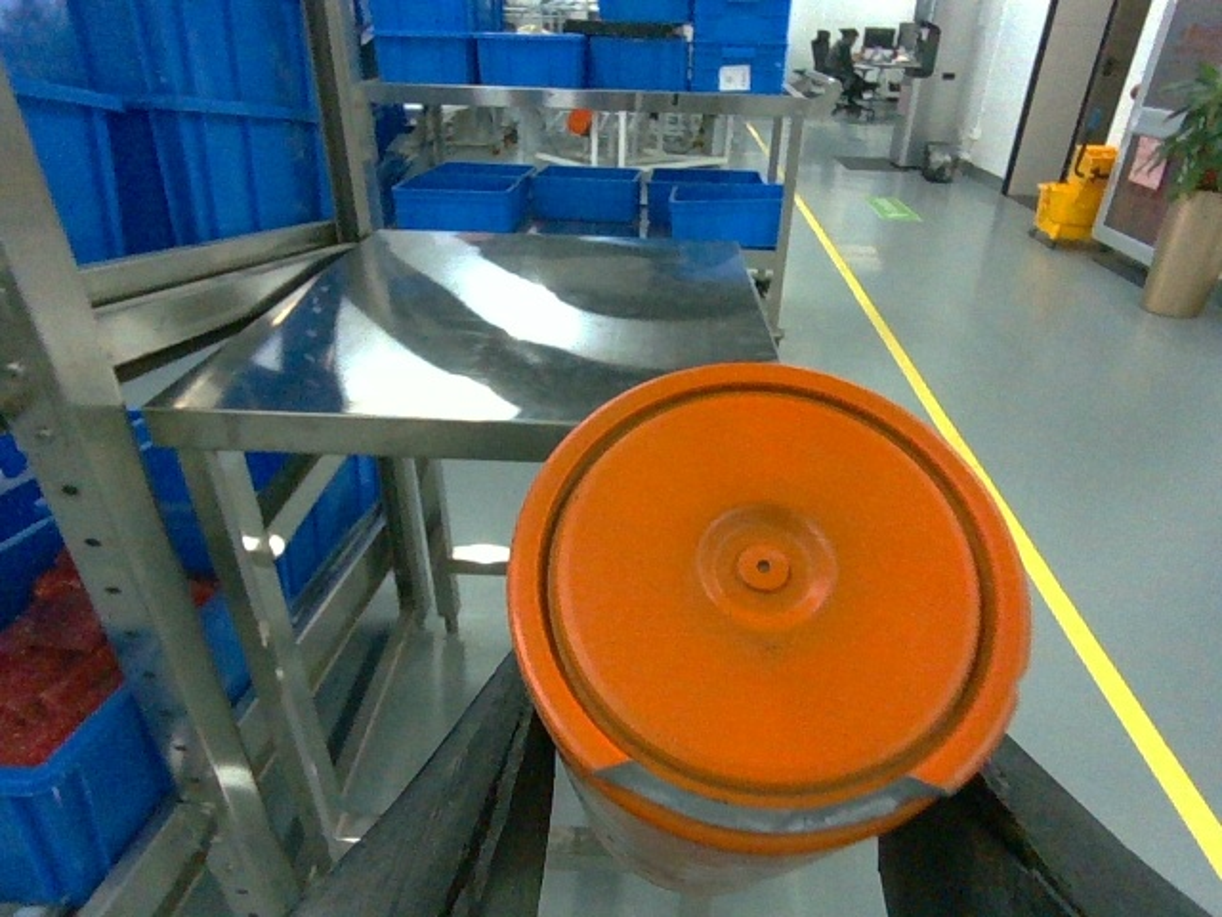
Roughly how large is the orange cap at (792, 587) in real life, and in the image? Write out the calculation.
True span ~ 4.6 cm
Edge pixels: (510, 587), (1024, 587)
Span in the image = 1024 - 510 = 514 px
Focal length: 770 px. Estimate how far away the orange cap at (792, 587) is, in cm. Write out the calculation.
Distance = focal length * true span / span in the image = 770 * 4.6 / 514 = 6.9 cm
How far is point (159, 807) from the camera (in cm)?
77.9
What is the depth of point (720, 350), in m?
0.773
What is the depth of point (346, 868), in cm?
6.4
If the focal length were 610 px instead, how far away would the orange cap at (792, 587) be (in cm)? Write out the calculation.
Distance = focal length * true span / span in the image = 610 * 4.6 / 514 = 5.5 cm
